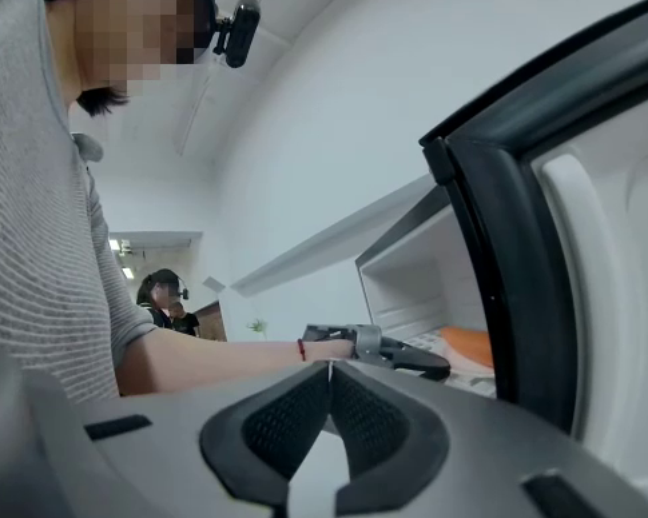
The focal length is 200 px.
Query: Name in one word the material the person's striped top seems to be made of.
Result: Fabric
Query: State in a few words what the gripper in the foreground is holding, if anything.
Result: Nothing, its jaws are empty
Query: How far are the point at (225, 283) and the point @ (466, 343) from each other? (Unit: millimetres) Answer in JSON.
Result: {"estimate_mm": 2305}
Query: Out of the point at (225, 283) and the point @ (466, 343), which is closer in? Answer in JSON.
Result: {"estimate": "point @ (466, 343)"}
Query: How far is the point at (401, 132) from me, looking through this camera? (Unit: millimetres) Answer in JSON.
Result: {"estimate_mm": 692}
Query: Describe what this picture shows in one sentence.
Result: A person in a grey striped top reaches with a hand-held gripper toward an open white compartment with a black-edged door and an orange object inside, while another gripper's dark jaws are in the foreground.
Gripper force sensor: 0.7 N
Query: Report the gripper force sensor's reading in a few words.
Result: 0.7 N
